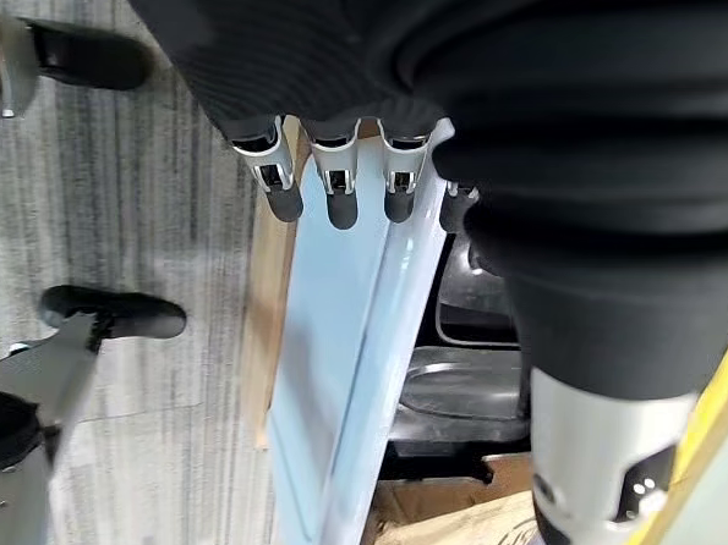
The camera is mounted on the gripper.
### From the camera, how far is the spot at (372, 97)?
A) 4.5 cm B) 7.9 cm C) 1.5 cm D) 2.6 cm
B

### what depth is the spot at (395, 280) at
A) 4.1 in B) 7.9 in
B

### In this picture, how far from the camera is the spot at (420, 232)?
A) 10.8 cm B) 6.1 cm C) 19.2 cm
C

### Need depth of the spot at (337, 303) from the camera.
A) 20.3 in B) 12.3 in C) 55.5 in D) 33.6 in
B

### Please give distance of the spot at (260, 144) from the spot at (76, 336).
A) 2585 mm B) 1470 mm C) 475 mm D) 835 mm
C

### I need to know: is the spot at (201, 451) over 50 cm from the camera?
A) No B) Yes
B

